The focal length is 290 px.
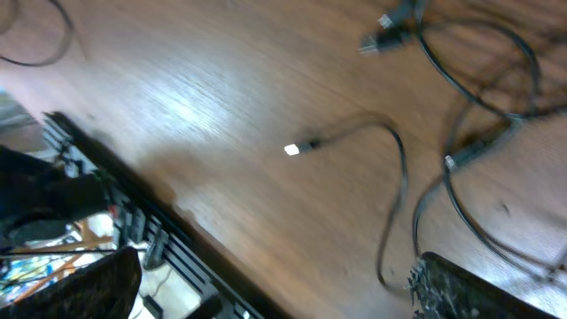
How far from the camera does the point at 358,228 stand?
0.857 feet

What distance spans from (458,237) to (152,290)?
1.498ft

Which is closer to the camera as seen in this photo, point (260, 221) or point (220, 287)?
point (260, 221)

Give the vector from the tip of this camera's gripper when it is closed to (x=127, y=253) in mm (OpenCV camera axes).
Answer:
(-47, -6, -7)

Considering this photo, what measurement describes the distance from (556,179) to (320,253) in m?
0.192

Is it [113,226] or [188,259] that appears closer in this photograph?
[188,259]

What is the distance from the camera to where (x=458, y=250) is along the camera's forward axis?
0.221m

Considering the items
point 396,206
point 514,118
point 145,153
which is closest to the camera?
point 514,118

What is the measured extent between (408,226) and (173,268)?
12.61 inches

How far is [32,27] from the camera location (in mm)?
490

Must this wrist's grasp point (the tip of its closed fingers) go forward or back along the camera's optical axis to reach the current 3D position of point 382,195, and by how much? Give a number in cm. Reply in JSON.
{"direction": "forward", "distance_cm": 14.8}

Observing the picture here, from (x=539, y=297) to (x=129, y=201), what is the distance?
0.445 m

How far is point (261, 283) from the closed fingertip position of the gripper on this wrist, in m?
0.274

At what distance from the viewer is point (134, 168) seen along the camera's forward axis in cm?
42.8

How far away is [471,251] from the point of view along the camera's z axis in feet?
0.710

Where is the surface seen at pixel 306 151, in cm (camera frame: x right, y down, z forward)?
(2.4, -0.6, 27.0)

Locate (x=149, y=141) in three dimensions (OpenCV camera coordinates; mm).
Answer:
(-181, -24, 393)

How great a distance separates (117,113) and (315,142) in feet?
1.035

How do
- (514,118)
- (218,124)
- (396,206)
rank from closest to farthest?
(514,118), (396,206), (218,124)

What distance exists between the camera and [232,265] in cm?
36.4

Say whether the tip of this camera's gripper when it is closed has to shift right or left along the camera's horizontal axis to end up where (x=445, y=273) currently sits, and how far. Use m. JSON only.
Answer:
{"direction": "right", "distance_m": 0.046}

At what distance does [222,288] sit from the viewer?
0.354 m

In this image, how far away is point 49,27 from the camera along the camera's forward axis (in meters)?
0.462

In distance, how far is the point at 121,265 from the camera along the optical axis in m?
0.084

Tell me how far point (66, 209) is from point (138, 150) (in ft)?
0.380

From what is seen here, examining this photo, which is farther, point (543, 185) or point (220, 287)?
point (220, 287)

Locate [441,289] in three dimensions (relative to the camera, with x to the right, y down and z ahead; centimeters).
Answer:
(4.6, 3.7, 8.1)
